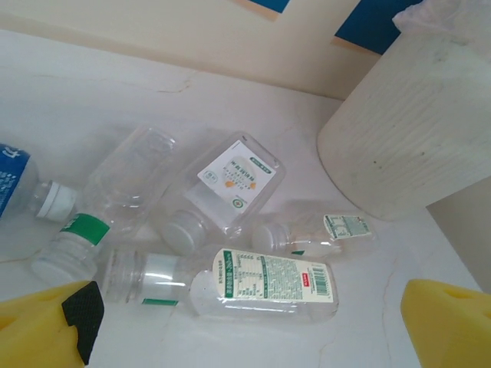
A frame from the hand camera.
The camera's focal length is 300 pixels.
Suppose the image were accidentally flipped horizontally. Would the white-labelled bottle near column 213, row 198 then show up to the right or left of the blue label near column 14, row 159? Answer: left
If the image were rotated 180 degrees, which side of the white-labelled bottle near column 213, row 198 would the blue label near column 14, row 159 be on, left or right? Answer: right
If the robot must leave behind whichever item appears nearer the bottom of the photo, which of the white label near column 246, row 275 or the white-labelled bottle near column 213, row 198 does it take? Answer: the white-labelled bottle
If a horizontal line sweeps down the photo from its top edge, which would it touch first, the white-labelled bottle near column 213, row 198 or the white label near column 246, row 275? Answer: the white-labelled bottle
